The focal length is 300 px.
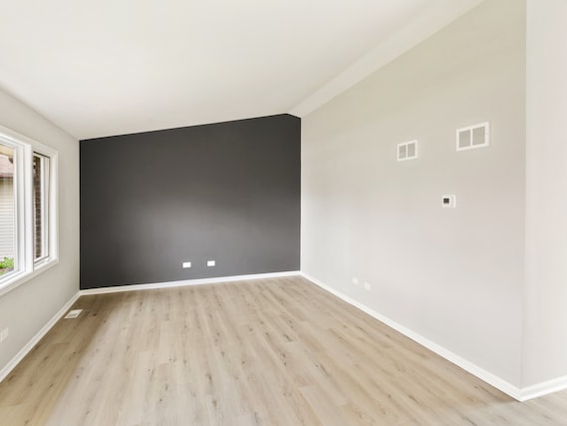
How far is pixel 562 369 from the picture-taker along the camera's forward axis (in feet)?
7.78

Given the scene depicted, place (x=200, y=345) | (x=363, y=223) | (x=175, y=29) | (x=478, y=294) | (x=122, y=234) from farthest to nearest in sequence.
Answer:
(x=122, y=234)
(x=363, y=223)
(x=200, y=345)
(x=478, y=294)
(x=175, y=29)

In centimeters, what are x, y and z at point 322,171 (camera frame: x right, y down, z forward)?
(67, -73, 521)

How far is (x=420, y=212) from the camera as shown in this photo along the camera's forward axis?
3.12 m

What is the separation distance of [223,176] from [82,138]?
228 centimetres

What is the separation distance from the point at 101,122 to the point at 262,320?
10.9 feet

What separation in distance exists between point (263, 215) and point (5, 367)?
4.08 meters

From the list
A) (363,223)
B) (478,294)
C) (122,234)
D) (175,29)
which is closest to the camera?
(175,29)

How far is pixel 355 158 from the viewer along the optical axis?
4.25m

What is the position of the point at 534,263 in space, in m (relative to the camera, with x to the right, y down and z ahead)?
(1.83, 0.37, 2.21)

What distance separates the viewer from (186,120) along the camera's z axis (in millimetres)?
4843

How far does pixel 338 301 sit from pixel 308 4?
3.69 meters

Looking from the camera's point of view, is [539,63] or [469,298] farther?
[469,298]

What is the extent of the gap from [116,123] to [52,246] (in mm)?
1805

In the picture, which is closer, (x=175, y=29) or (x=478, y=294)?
(x=175, y=29)

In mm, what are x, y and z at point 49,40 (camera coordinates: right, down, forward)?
(-1488, -1095, 1882)

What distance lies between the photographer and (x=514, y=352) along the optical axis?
2.25 meters

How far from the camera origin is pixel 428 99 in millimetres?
2993

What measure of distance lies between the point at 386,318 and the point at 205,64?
3.40 m

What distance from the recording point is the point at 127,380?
245 cm

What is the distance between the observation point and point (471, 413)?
2.07 m

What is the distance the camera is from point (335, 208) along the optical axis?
15.7ft

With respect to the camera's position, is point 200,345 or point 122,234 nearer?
point 200,345
